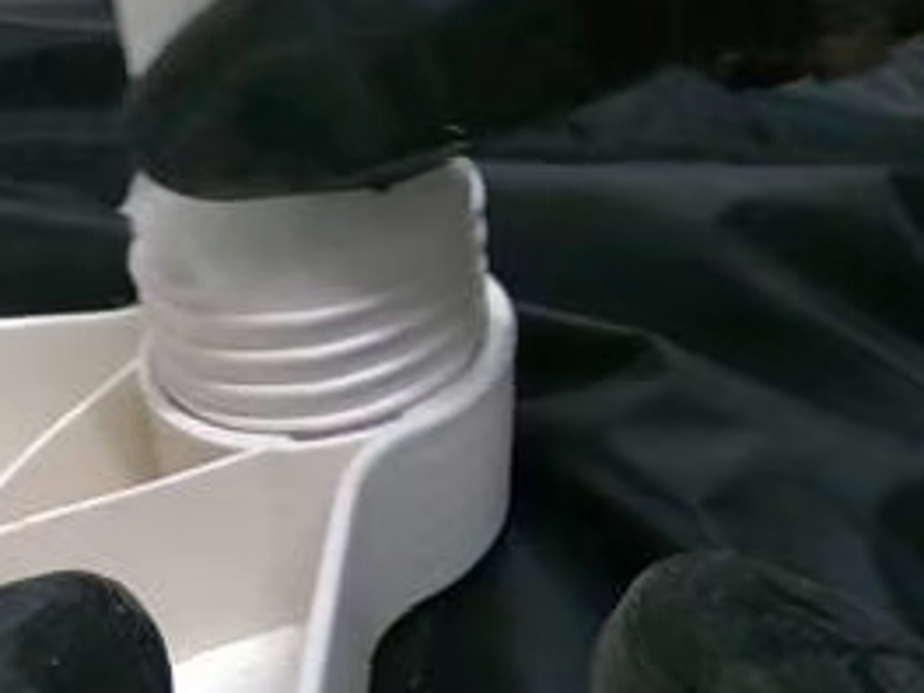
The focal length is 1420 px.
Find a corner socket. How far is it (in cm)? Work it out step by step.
Position in the image: (320, 358)
Edges: (141, 314), (486, 294)
Apparent size = √((486 - 141)² + (314 - 294)²) = 346 px
Actual size ≈ 4.4 cm
Distance = focal length · actual size / apparent size = 1420 · 4.4 / 346 = 18.1 cm
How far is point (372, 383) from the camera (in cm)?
17.3
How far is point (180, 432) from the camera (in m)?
0.183
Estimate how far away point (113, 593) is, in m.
0.102
